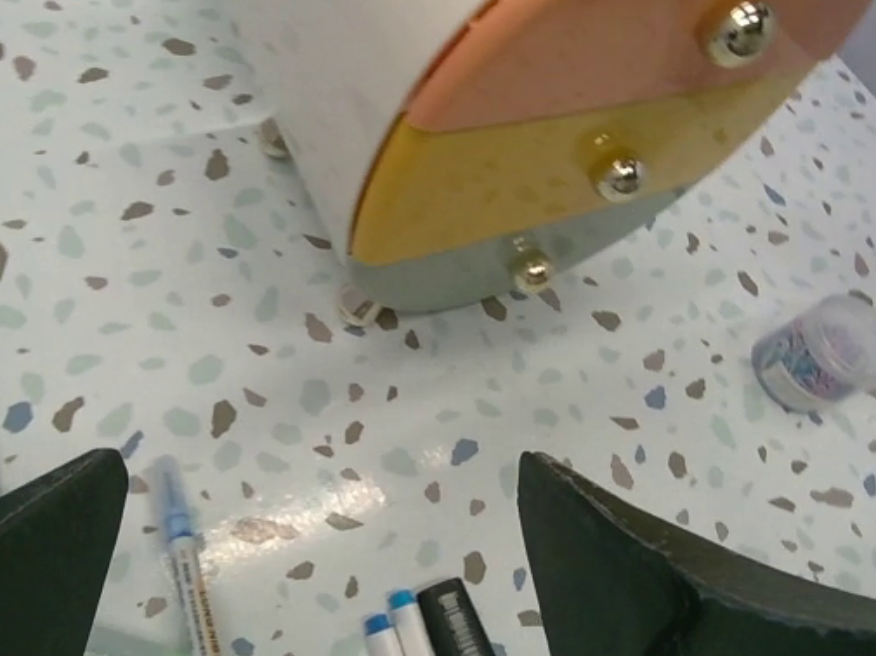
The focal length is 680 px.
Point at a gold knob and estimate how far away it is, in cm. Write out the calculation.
Pixel: (739, 35)
Edge pixels: (729, 10), (754, 60)
Apparent span = sqrt((754 - 729)^2 + (60 - 10)^2) = 56 px
Actual span: about 1.9 cm
Distance = focal length * actual span / apparent span = 680 * 1.9 / 56 = 23.1 cm
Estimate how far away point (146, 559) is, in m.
0.304
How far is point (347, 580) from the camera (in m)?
0.320
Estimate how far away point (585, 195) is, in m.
0.307
